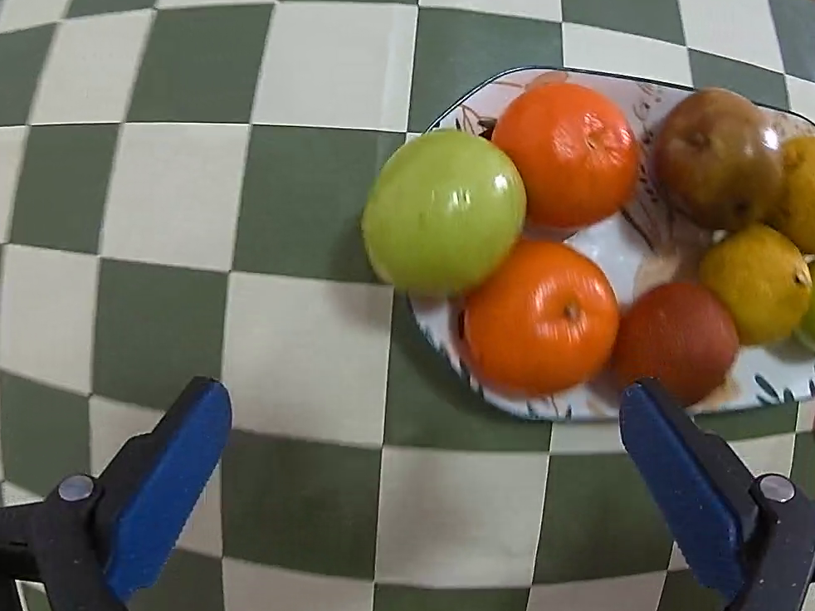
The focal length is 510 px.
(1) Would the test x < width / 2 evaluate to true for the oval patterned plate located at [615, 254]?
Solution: No
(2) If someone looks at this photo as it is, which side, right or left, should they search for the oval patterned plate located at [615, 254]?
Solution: Right
